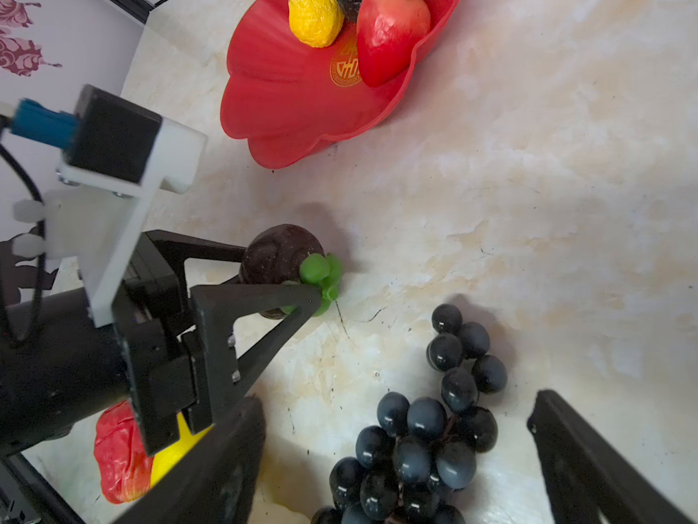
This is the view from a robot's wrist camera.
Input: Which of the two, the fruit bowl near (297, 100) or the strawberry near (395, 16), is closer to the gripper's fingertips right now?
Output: the strawberry
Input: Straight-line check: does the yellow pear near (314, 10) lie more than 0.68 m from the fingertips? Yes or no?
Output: no
